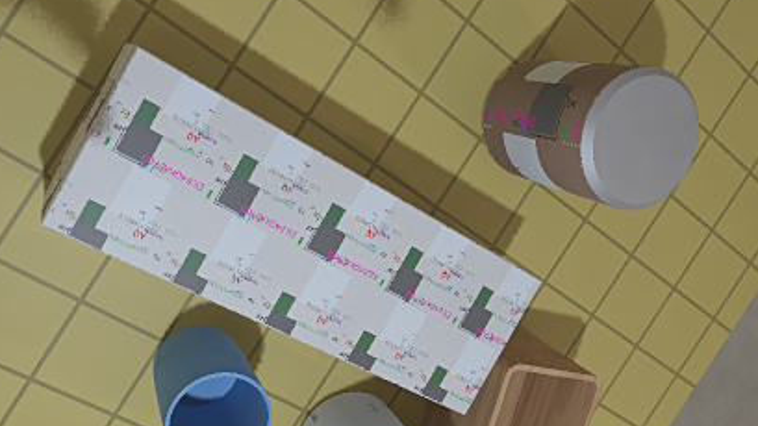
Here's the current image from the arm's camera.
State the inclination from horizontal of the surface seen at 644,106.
About 0°.
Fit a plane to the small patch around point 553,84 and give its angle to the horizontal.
About 90°.
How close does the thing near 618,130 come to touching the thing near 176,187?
About 2.0 inches.
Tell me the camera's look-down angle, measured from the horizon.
About 65°.
